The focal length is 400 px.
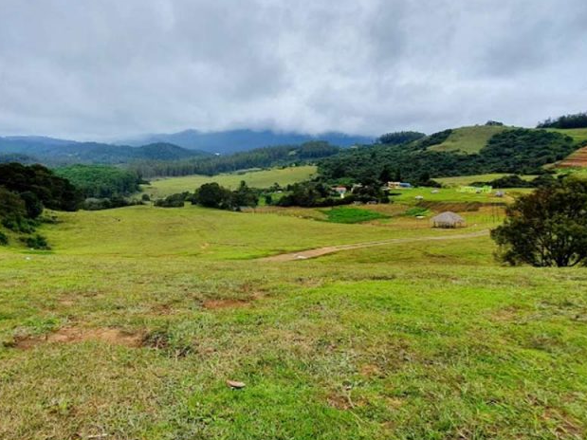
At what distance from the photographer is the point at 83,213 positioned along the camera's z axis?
70090 mm

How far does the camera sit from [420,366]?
225 inches

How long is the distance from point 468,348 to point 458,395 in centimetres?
159

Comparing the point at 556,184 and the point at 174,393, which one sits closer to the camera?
the point at 174,393

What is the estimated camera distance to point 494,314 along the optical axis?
834 cm

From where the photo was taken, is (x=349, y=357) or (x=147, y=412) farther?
(x=349, y=357)

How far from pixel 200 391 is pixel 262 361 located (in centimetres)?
114

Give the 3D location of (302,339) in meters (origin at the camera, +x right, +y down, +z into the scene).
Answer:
(0.10, 1.91, 6.49)

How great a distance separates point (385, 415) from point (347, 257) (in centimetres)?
3213

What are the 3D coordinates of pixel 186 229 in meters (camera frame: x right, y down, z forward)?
(-17.02, 1.50, 60.49)

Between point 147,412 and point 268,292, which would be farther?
point 268,292

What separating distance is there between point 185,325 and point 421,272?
870 cm

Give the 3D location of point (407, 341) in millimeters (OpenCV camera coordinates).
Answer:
(1667, 1887, 6572)

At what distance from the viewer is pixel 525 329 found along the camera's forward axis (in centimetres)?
746

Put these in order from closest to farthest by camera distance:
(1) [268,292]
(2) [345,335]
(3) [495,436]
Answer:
(3) [495,436]
(2) [345,335]
(1) [268,292]

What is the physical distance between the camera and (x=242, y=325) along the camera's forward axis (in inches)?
278

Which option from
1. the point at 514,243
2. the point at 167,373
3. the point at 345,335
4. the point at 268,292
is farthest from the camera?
the point at 514,243

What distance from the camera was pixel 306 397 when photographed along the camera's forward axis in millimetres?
4670

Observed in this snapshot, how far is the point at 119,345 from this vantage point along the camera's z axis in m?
5.89

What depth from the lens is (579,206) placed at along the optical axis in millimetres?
25904

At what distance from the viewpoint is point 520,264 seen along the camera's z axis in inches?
1050

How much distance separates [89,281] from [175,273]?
3.16m

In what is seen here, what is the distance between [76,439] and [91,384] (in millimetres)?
1087
